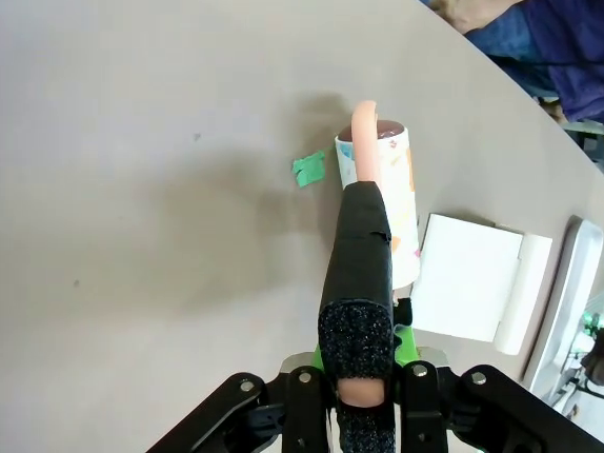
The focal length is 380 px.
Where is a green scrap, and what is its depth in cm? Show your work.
Pixel: (309, 169)
Edges: (306, 157), (316, 182)
Size in pixels = √((316 - 306)² + (182 - 157)²) = 27 px
Physical size ≈ 1.7 cm
Distance from the camera = focal length · physical size / size in pixels = 380 · 1.7 / 27 = 23.9 cm
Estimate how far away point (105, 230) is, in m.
0.16
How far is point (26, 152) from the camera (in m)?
0.13
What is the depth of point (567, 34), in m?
0.40
